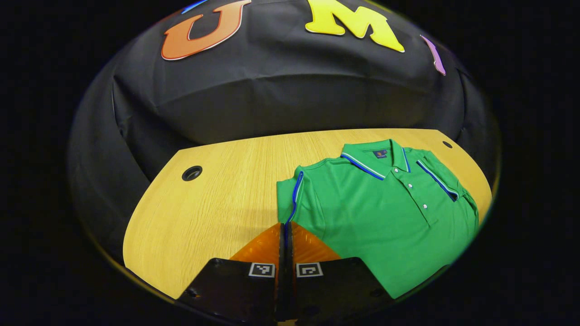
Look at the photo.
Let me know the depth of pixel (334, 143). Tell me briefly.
Pixel (334, 143) appears at a camera distance of 31.2 centimetres.
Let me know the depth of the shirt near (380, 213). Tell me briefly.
The shirt near (380, 213) appears at a camera distance of 15.5 centimetres.
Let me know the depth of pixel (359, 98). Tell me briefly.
Pixel (359, 98) appears at a camera distance of 32.2 centimetres.
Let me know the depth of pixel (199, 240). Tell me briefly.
Pixel (199, 240) appears at a camera distance of 13.8 centimetres.
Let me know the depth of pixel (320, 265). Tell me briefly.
Pixel (320, 265) appears at a camera distance of 6.3 centimetres.
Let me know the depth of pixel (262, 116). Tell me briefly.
Pixel (262, 116) appears at a camera distance of 34.4 centimetres.
